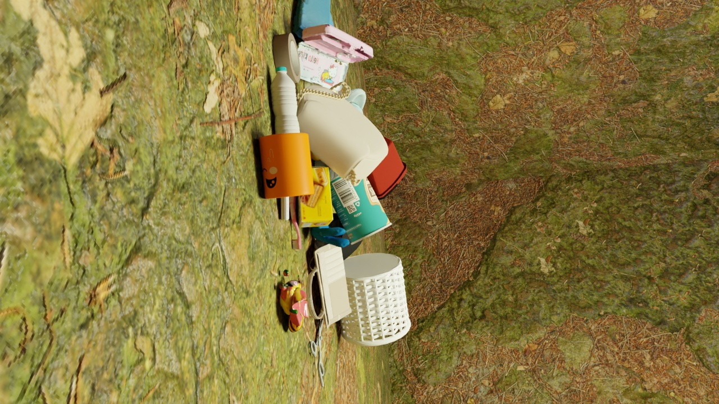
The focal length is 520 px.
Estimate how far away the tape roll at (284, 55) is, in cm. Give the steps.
Opposite edges: (289, 33), (295, 83)
True size ≈ 9.9 cm
Size in pixels = √((295 − 289)² + (83 − 33)²) = 50 px
Distance = focal length × true size ÷ size in pixels = 520 × 9.9 ÷ 50 = 103.0 cm
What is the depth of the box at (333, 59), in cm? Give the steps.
Opposite edges: (298, 56), (373, 56)
True size ≈ 16.6 cm
Size in pixels = 373 − 298 = 75 px
Distance = focal length × true size ÷ size in pixels = 520 × 16.6 ÷ 75 = 115.1 cm
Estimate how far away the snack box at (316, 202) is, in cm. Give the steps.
Opposite edges: (314, 167), (315, 226)
True size ≈ 11.5 cm
Size in pixels = √((315 − 314)² + (226 − 167)²) = 59 px
Distance = focal length × true size ÷ size in pixels = 520 × 11.5 ÷ 59 = 101.4 cm
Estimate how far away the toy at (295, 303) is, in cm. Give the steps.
Opposite edges: (281, 284), (298, 330)
True size ≈ 8.2 cm
Size in pixels = √((298 − 281)² + (330 − 284)²) = 49 px
Distance = focal length × true size ÷ size in pixels = 520 × 8.2 ÷ 49 = 87.0 cm
